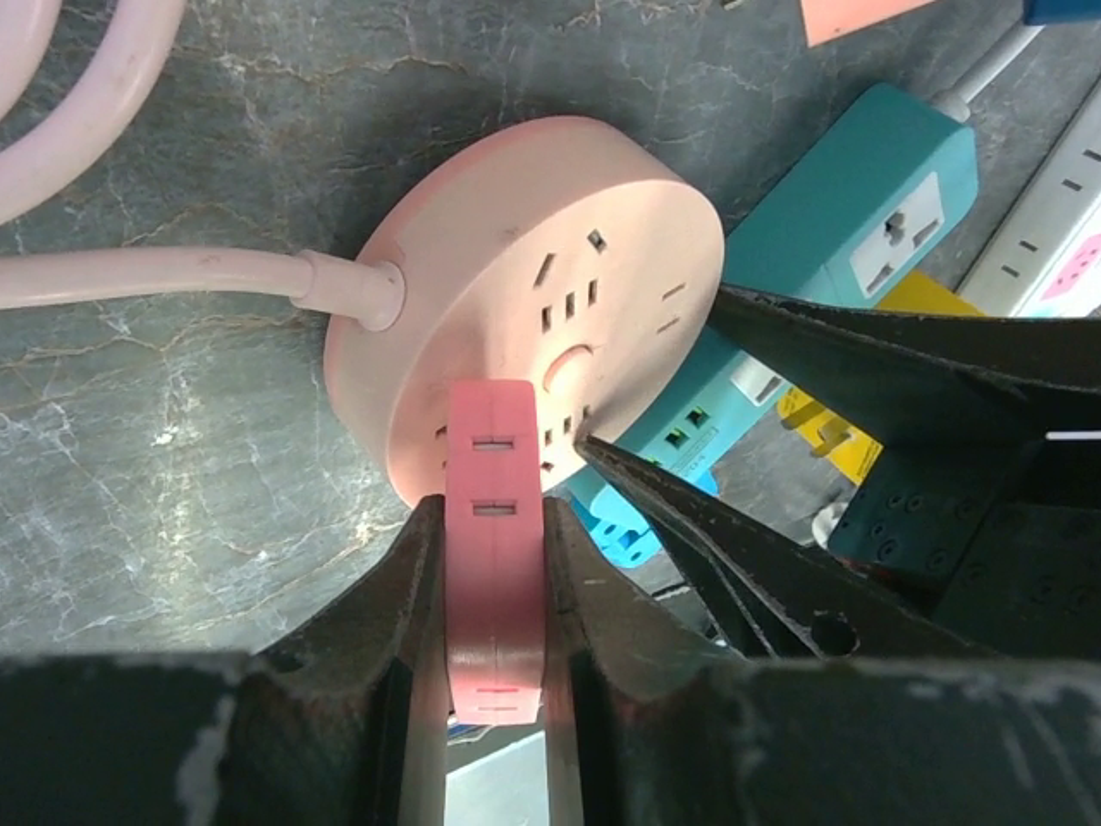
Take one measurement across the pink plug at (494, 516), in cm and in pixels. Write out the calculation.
Physical size ≈ 6.2 cm
Endpoints: (494, 381), (494, 723)
Size in the image = 723 - 381 = 342 px
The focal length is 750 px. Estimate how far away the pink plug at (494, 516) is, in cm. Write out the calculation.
Depth = focal length * physical size / size in the image = 750 * 6.2 / 342 = 13.6 cm
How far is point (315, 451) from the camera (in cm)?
19.9
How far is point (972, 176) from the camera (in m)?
0.226
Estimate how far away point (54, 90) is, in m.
0.114
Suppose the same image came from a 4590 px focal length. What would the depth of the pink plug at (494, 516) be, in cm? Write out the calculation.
Depth = focal length * physical size / size in the image = 4590 * 6.2 / 342 = 83.2 cm
